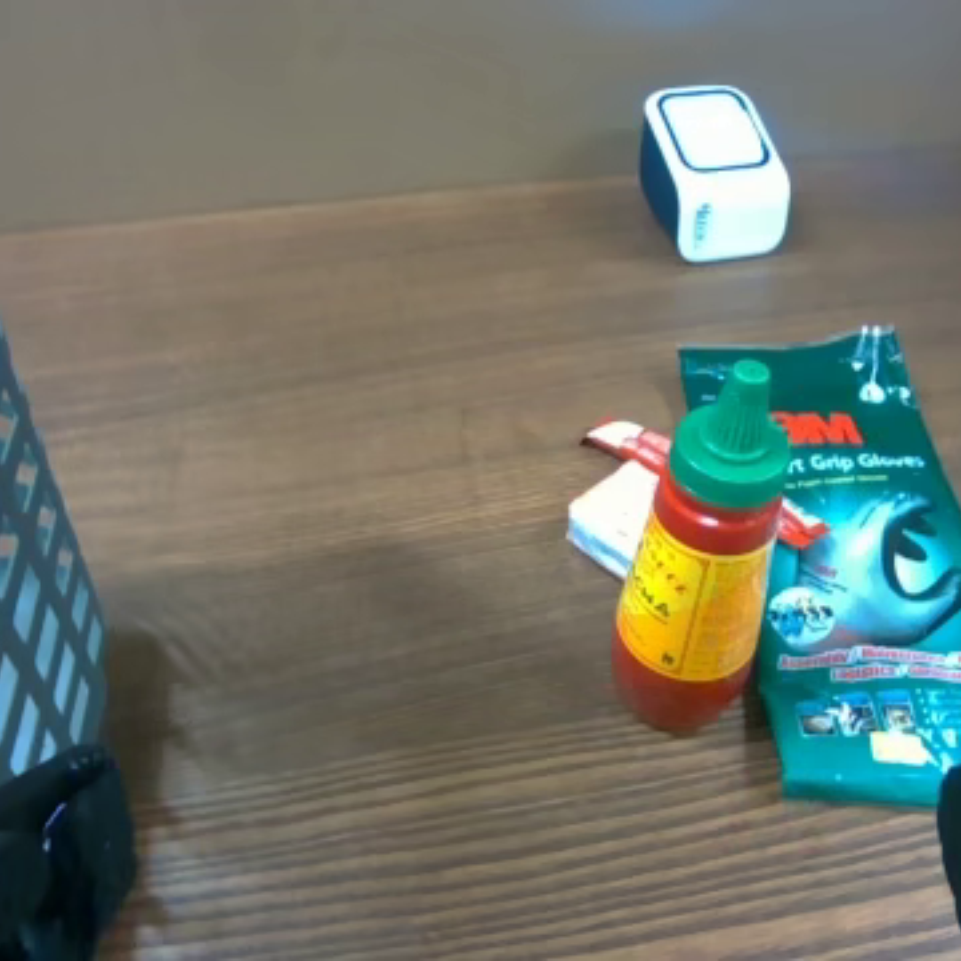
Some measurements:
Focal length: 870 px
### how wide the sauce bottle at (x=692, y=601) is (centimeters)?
4.5

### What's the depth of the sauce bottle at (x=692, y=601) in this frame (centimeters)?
32.2

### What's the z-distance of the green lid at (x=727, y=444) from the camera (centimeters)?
28.7

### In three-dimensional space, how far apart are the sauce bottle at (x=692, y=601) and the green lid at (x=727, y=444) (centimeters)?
6.7

